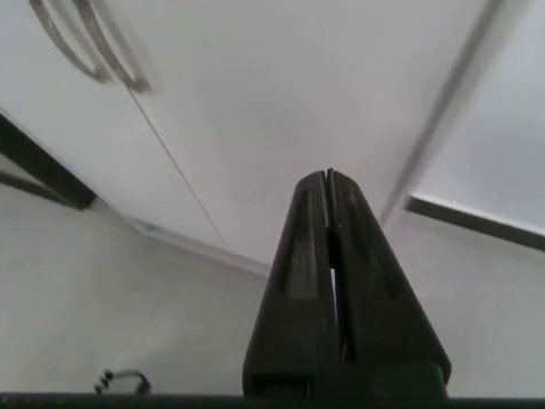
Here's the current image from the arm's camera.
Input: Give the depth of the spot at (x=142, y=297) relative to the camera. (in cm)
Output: 93.8
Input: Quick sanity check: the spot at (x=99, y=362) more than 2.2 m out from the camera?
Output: no
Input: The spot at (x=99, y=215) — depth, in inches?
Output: 41.3
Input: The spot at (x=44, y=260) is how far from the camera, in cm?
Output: 101.1
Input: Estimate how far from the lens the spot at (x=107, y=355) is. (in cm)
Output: 90.0
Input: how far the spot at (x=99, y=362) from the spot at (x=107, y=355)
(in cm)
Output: 2.4
